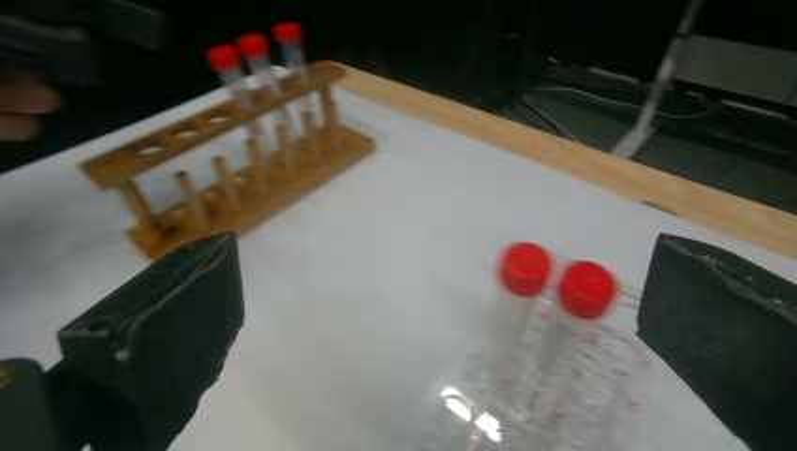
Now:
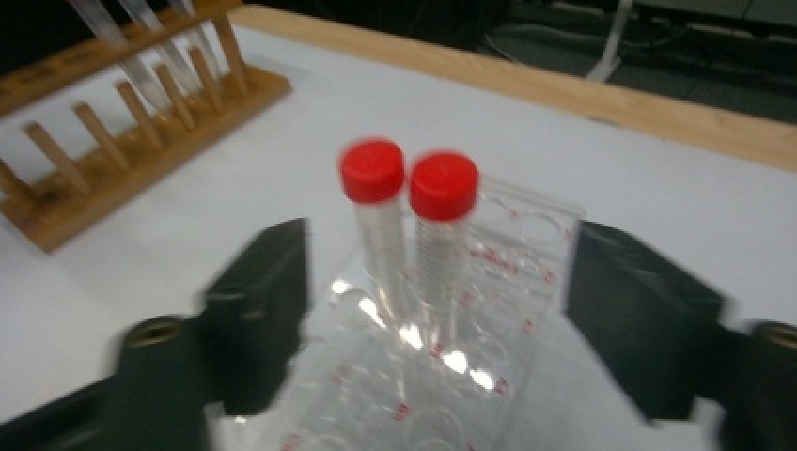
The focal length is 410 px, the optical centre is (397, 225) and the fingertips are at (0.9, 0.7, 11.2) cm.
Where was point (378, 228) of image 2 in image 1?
[519, 312]
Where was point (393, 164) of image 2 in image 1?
[543, 267]
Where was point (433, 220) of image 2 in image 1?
[579, 318]
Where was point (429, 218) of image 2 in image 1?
[576, 316]
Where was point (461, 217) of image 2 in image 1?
[601, 316]
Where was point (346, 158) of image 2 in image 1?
[507, 258]
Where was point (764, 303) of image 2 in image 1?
out of view
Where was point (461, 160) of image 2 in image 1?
[603, 271]
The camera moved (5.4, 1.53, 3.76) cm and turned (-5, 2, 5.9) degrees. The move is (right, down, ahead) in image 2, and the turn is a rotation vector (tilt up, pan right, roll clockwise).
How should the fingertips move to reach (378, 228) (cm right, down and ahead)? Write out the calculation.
In image 1: (519, 312)
Lens distortion: small
With the camera's turn undone = (519, 312) rotated by (5, -2, -5.9) degrees = (508, 263)
Shift in x = 508 - 378 = 130 px
Pixels from centre = 508 - 397 = 111 px
Depth = (focal length × move right - pixels from centre × move ahead) / shift = (410 × 5.4 - 111 × 3.76) / 130 = (2214 - 417.36) / 130 = 1796.64 / 130 = 13.8 cm
Right of the camera = (x - centre x) × depth / focal length = (378 - 397) × 13.8 / 410 = -0.6 cm
Down from the camera = (y - centre y) × depth / focal length = (228 - 225) × 13.8 / 410 = 0.1 cm
From the fingertips = (right, down, depth) - fingertips = (-0.6, 0.1, 13.8) - (0.9, 0.7, 11.2) = (-1.5, -0.6, 2.6) cm
Between the fingers? no
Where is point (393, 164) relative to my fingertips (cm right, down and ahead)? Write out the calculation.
In image 1: (543, 267)
Lens distortion: small
With the camera's turn undone = (543, 267) rotated by (5, -2, -5.9) degrees = (528, 217)
Shift in x = 528 - 393 = 135 px
Pixels from centre = 528 - 397 = 131 px
Depth = (focal length × move right - pixels from centre × move ahead) / shift = (410 × 5.4 - 131 × 3.76) / 135 = (2214 - 492.56) / 135 = 1721.44 / 135 = 12.8 cm
Right of the camera = (x - centre x) × depth / focal length = (393 - 397) × 12.8 / 410 = -0.1 cm
Down from the camera = (y - centre y) × depth / focal length = (164 - 225) × 12.8 / 410 = -1.9 cm
From the fingertips = (right, down, depth) - fingertips = (-0.1, -1.9, 12.8) - (0.9, 0.7, 11.2) = (-1.0, -2.6, 1.6) cm
Between the fingers? no
